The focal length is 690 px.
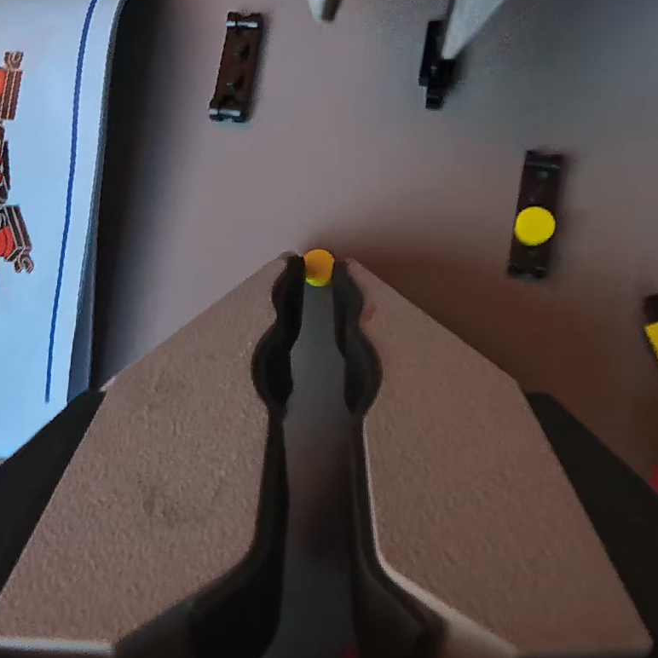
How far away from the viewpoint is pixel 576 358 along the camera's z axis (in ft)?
0.479

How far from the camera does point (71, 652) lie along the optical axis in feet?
0.209

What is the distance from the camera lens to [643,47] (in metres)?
0.160

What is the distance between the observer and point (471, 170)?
0.519ft

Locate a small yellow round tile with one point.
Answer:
(318, 267)

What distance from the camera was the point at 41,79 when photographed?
15.3 centimetres

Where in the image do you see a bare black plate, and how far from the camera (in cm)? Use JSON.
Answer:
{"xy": [236, 68], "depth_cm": 16.6}

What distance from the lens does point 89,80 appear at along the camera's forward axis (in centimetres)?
15.1

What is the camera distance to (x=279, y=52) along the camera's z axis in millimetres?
171
